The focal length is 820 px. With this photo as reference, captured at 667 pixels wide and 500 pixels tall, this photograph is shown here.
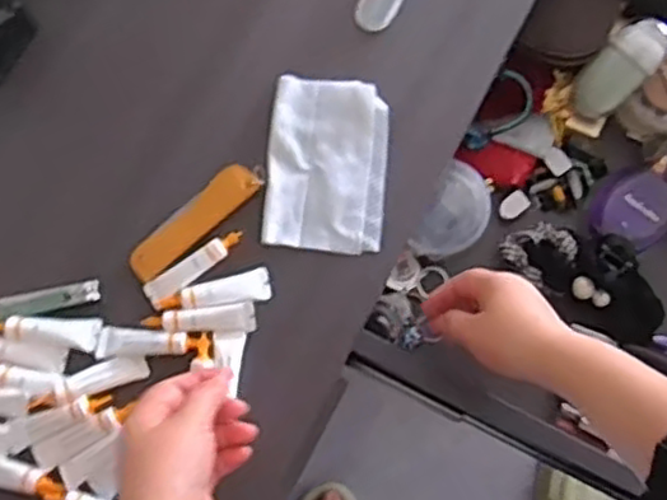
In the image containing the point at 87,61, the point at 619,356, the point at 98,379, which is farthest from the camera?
the point at 87,61

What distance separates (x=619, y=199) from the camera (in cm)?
72.1

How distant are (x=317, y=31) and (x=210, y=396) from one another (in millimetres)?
316

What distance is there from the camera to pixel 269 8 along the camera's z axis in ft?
2.251

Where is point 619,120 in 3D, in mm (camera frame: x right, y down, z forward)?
(273, -124, 761)

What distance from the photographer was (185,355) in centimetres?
63.3

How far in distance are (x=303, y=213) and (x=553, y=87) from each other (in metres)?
0.263

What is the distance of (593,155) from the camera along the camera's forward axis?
0.754 m

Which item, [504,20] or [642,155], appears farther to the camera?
[642,155]

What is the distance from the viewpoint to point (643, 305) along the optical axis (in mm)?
722

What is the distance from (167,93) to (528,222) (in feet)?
1.107

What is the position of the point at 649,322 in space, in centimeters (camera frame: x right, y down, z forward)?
(28.6, 6.6, 72.0)

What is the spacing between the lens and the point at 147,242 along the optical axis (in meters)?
0.640

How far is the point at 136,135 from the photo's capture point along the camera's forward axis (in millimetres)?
681

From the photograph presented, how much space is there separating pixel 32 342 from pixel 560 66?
1.620ft

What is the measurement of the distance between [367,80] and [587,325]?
0.290 metres

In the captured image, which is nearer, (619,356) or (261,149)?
(619,356)

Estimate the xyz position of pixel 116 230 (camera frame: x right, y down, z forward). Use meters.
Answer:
(-0.167, -0.015, 0.662)

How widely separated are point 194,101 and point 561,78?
0.323m

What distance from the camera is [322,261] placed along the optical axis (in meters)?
0.642

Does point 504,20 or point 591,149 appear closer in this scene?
point 504,20

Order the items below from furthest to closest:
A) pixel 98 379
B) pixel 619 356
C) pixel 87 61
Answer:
pixel 87 61
pixel 98 379
pixel 619 356

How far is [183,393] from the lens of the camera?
561 mm
